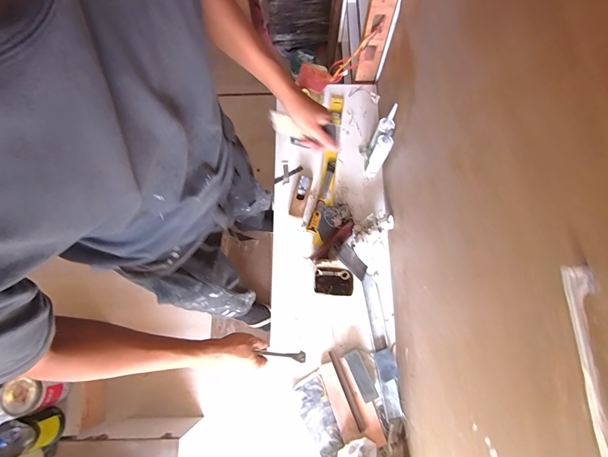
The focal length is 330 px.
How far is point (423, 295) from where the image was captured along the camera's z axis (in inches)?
31.72

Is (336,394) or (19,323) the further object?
(336,394)

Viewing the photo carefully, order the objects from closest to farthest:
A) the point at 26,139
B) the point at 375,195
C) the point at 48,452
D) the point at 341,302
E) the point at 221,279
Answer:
the point at 26,139
the point at 221,279
the point at 341,302
the point at 375,195
the point at 48,452

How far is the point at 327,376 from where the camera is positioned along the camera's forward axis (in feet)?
3.24

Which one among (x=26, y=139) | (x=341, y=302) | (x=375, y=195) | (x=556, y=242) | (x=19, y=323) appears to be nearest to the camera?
(x=26, y=139)

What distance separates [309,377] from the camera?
1004mm

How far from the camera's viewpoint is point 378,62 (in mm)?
1201

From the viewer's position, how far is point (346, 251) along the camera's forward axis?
101.6 cm

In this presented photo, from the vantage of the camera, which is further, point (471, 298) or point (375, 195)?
point (375, 195)

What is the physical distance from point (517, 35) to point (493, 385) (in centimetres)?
52.4

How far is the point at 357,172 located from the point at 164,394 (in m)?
1.44

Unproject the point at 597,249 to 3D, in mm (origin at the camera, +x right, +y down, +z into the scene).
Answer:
(301, 21, 338)

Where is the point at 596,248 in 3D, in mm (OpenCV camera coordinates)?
(301, 20, 338)

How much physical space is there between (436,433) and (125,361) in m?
0.67

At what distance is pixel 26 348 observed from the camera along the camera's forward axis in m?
0.31

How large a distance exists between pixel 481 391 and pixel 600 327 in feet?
0.92

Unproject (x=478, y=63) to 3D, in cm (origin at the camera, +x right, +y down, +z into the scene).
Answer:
(29.6, -28.0, 55.9)

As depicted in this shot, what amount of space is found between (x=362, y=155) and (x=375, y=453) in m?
0.94

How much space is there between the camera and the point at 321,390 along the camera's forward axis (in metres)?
0.99

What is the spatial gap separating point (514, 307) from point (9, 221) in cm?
56.5

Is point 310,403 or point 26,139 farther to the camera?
point 310,403

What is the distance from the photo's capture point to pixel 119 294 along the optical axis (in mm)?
1681

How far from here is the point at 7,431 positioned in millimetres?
1269
